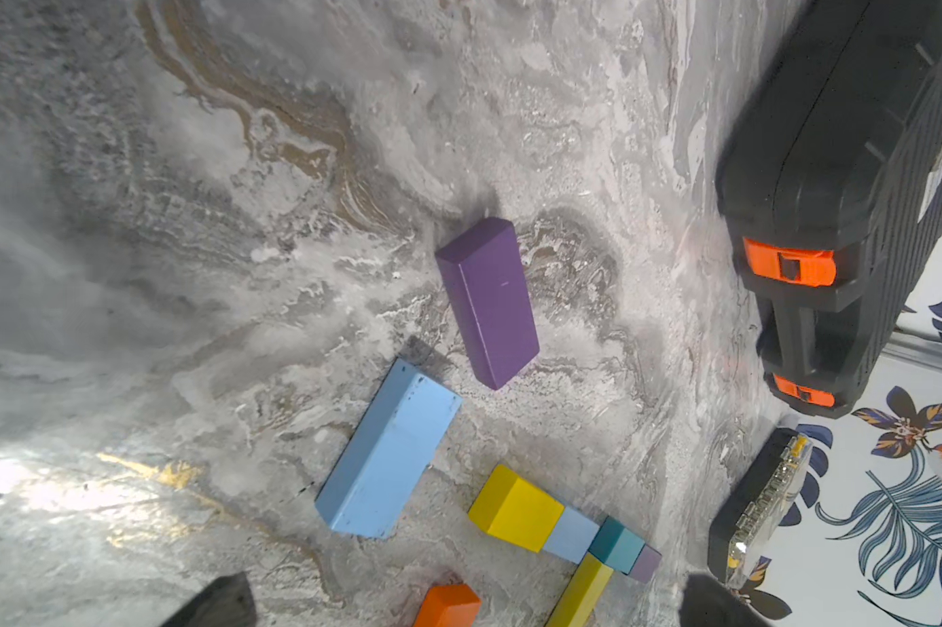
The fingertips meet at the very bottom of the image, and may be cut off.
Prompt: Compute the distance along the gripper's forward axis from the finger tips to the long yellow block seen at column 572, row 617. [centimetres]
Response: 14.8 centimeters

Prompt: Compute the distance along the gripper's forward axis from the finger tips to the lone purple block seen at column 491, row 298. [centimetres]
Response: 10.0 centimeters

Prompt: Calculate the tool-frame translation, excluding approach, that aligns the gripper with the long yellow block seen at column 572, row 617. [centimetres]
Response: right: 7.7 centimeters; down: 22.3 centimeters

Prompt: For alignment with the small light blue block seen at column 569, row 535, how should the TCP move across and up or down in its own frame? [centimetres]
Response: right: 6.4 centimeters; down: 13.6 centimeters

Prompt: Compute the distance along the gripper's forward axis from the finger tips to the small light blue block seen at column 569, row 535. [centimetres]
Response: 13.9 centimeters

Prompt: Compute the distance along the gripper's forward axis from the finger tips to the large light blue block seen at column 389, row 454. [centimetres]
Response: 6.9 centimeters

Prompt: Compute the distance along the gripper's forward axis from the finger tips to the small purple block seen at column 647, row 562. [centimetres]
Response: 21.4 centimeters

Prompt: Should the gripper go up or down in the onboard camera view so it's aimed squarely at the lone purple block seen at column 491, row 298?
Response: up

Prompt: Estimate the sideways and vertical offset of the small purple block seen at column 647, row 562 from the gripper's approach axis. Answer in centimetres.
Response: right: 16.0 centimeters; down: 25.1 centimeters

